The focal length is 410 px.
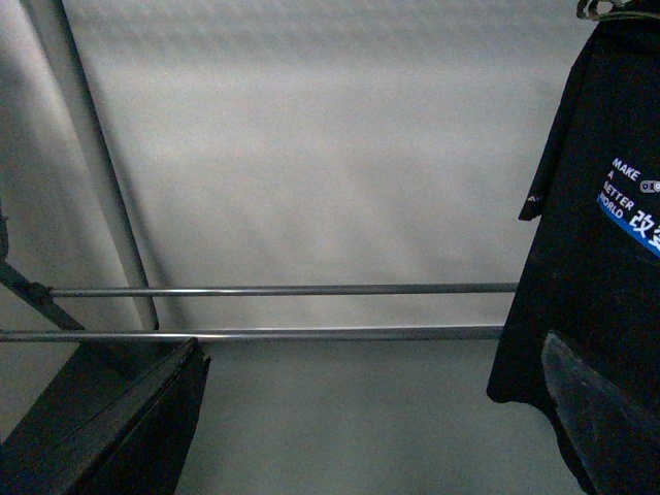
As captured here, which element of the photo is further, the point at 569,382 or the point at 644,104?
the point at 644,104

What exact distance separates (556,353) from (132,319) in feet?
4.75

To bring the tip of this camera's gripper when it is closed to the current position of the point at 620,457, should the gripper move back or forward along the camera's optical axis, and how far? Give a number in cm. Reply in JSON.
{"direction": "back", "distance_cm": 2.4}

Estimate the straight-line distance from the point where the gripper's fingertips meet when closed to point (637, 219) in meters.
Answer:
0.64

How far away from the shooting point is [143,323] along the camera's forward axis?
1.36m

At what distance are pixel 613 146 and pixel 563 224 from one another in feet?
0.47

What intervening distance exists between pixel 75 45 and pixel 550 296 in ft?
4.02

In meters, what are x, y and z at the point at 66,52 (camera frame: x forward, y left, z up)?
(0.999, 0.648, 0.493)

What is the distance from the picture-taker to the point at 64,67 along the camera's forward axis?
3.275ft

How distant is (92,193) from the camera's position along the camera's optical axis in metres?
1.13

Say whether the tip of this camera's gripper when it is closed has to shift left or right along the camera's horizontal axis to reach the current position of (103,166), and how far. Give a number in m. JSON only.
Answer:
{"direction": "left", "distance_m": 0.643}

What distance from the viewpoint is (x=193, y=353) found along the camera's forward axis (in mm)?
91

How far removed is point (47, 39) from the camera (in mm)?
954

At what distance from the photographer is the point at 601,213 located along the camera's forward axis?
0.64 metres

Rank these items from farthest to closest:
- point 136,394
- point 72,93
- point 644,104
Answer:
point 72,93 → point 644,104 → point 136,394

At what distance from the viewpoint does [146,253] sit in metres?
1.30

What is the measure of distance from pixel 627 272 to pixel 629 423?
65.1 centimetres

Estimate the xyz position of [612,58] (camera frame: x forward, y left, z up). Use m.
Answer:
(0.574, -0.397, 0.274)

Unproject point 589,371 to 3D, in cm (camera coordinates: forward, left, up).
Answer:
(8.3, -5.3, -2.4)

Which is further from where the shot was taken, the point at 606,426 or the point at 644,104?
the point at 644,104

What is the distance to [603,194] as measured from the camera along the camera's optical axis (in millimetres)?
628

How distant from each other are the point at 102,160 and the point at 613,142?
46.60 inches

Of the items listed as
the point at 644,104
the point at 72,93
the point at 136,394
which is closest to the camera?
the point at 136,394

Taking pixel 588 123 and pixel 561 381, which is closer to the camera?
pixel 561 381

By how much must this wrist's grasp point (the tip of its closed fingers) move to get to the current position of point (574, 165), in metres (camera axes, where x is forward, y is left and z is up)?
(0.549, -0.382, 0.161)

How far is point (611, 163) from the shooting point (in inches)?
23.88

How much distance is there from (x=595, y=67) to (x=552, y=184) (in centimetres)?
18.0
